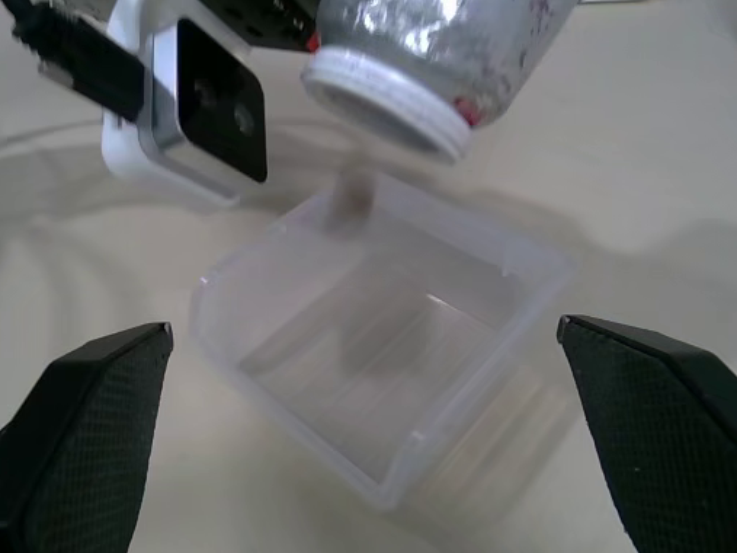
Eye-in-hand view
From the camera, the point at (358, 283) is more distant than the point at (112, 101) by 5.0 inches.
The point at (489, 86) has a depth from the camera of 4.9 inches.
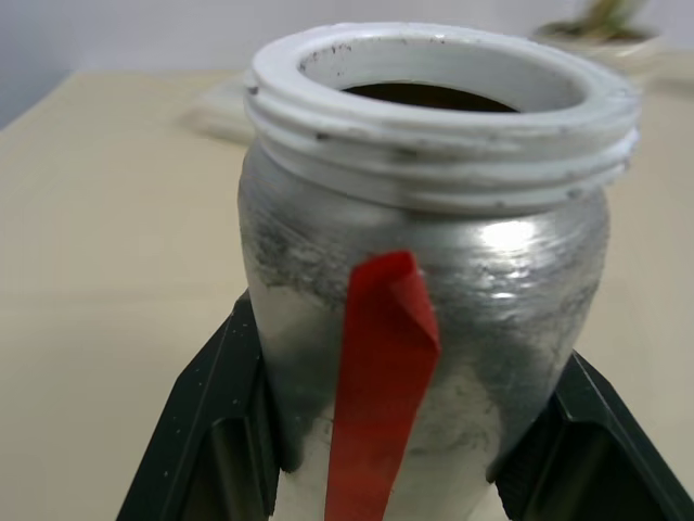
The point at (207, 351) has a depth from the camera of 2.6 inches.
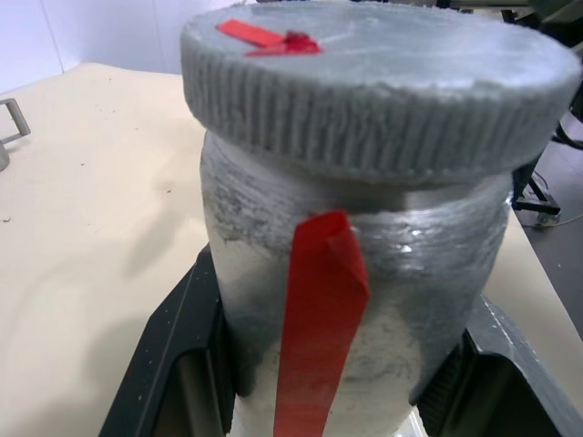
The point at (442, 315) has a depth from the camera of 2.1 inches.
